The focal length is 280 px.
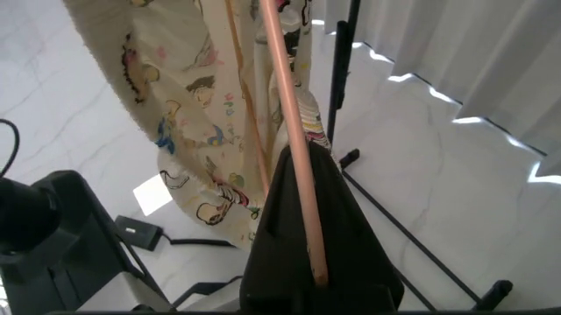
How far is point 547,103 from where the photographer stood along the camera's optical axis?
0.99 m

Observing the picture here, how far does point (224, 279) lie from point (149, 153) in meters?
0.71

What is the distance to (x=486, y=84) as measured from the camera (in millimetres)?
1123

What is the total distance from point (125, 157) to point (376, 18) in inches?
56.30

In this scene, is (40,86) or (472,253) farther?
(40,86)

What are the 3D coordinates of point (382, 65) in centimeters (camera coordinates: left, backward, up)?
(-57.5, -153.3, 50.2)

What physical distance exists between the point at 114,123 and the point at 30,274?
1.28 meters

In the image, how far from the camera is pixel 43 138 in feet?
4.95

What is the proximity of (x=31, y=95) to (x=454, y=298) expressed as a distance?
238.2 cm

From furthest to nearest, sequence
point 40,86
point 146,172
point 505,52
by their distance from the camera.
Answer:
1. point 40,86
2. point 146,172
3. point 505,52

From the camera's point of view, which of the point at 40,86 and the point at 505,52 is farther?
the point at 40,86

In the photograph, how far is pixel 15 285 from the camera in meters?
0.37

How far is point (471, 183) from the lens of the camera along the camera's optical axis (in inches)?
46.58

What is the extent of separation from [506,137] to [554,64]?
0.40 metres

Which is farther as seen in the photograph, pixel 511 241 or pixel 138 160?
pixel 138 160

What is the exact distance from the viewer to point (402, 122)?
136.8cm

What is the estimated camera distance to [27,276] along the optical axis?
0.37 metres

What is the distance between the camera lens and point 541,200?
1.11 metres

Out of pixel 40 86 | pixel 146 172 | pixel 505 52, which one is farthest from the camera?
pixel 40 86

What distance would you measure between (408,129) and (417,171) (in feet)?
0.73

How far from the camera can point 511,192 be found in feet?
3.75

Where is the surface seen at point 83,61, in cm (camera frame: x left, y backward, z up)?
(120.8, -174.9, 59.7)

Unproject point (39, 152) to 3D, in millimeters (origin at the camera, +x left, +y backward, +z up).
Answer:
(1251, -1468, 23)
